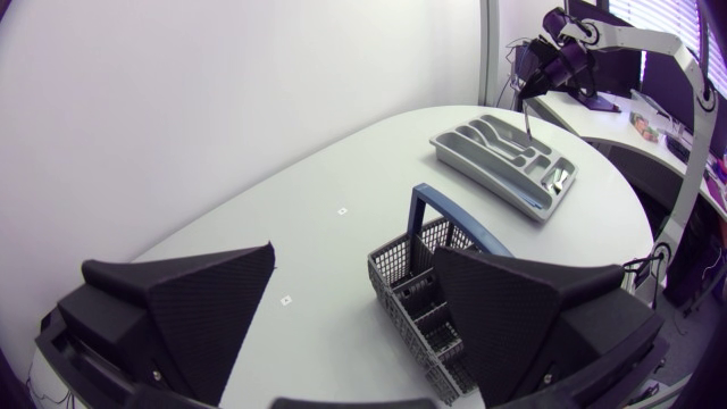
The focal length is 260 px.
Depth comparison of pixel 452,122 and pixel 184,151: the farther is pixel 452,122.
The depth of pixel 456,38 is 0.996 metres.
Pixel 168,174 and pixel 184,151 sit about 0.073 metres from each other.
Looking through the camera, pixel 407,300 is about 0.308 metres away.
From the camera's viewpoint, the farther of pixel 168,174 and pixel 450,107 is pixel 450,107.
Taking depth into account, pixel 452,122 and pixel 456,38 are 0.518 metres apart.
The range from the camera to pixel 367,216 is 0.545 metres.
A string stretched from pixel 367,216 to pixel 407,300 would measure 0.255 metres.
